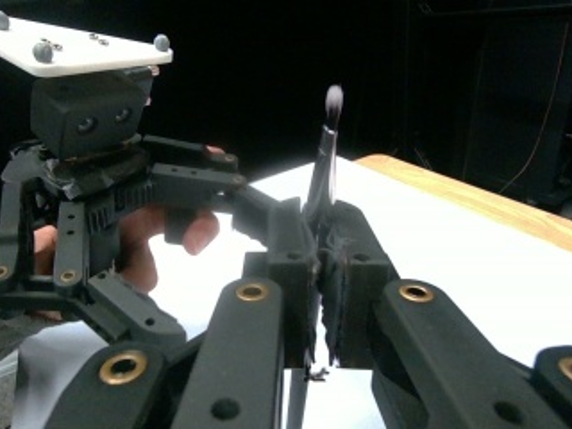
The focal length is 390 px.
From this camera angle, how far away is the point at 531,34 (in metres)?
1.245

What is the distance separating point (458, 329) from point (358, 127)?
5.203ft

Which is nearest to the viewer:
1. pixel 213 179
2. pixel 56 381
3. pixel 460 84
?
pixel 213 179

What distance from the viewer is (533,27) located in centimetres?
123.2

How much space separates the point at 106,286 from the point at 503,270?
1.197 feet

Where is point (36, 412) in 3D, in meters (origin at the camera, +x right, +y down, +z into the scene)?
(-0.194, 0.154, 0.293)

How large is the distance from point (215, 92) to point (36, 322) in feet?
3.486

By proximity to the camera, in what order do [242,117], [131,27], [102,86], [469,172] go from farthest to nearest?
1. [469,172]
2. [242,117]
3. [131,27]
4. [102,86]

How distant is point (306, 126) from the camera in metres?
1.439

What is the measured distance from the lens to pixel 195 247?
0.668ft

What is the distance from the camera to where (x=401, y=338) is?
2.55 inches

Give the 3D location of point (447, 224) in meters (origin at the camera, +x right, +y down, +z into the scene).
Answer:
(0.189, 0.011, 0.461)

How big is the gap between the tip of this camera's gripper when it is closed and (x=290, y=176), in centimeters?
52.2

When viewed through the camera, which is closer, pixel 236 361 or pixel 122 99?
pixel 236 361

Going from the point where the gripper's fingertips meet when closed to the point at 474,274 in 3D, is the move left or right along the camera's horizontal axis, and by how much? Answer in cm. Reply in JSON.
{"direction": "right", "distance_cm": 17.6}

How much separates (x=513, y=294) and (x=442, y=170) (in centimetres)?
138.7

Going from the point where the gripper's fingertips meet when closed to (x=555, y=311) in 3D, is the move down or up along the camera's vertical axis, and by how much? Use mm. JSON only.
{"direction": "down", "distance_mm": 74}

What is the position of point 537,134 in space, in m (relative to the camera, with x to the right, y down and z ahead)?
(0.884, -0.281, 1.391)

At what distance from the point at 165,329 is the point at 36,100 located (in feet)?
0.368

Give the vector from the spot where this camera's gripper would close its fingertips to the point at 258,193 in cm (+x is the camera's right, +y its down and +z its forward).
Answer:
(-1.9, -1.7, 8.2)

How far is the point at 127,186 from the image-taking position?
0.622ft

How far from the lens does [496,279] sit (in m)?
0.368

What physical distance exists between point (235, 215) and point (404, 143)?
1.531m

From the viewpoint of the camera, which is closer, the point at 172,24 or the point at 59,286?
the point at 59,286

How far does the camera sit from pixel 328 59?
1.383 metres

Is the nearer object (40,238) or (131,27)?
(40,238)

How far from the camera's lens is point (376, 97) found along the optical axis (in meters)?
1.574
